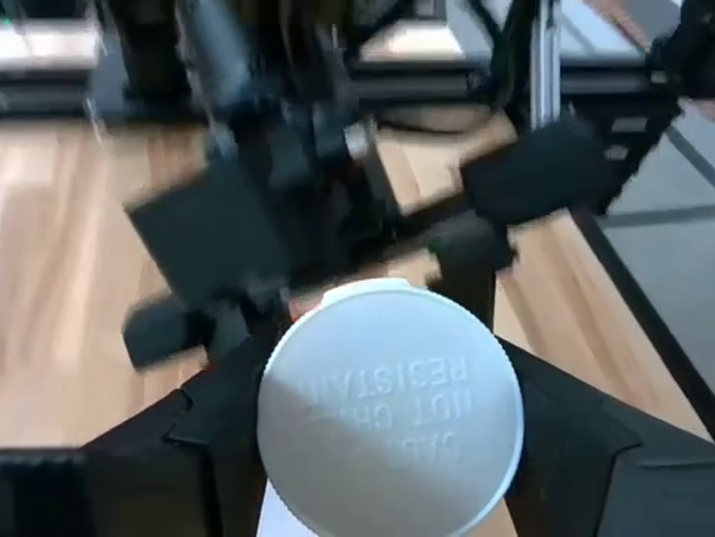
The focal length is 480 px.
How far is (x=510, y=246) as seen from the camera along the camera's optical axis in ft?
0.494

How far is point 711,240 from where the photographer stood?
174.9 centimetres

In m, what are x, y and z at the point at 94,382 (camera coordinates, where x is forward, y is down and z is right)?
(0.295, 0.072, -0.166)

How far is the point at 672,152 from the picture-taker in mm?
2078

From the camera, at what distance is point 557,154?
0.138 m

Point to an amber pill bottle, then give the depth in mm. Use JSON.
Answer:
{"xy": [391, 406], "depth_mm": 78}

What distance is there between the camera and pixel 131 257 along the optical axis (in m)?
0.359

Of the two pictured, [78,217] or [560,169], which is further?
[78,217]

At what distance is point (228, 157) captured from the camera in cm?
11.4

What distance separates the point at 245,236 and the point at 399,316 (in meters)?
0.055

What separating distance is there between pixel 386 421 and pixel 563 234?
0.393m

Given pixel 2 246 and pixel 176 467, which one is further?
pixel 2 246

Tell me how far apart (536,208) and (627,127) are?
1.826 ft

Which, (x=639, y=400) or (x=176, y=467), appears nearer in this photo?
(x=176, y=467)

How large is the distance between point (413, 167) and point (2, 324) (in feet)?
1.159

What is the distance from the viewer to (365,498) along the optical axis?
0.077 m

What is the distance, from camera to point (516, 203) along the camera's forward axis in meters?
0.143

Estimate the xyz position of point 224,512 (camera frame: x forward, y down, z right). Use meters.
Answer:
(0.068, 0.035, -0.019)
